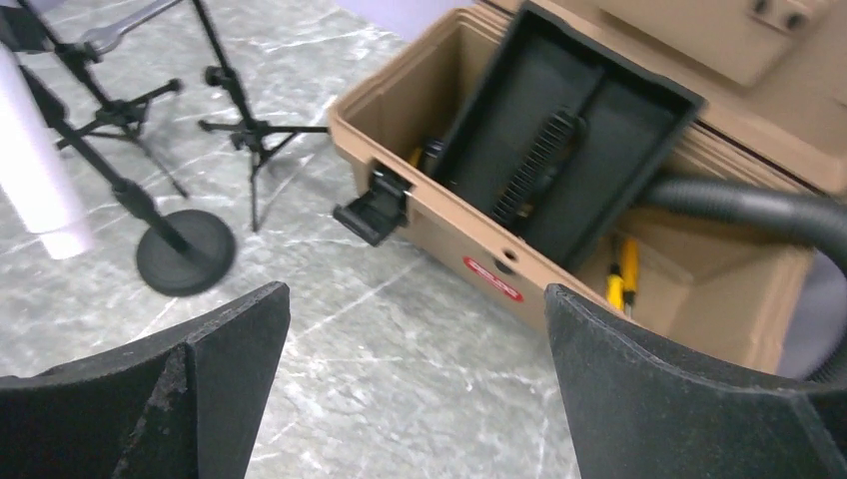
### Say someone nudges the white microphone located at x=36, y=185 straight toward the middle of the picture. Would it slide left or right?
right

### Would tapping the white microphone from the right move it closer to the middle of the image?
no

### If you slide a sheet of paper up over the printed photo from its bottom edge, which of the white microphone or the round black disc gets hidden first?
the round black disc

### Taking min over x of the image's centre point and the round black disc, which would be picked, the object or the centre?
the object

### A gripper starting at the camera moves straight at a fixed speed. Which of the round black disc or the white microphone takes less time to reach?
the white microphone

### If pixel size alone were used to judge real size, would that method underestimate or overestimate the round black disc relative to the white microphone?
underestimate

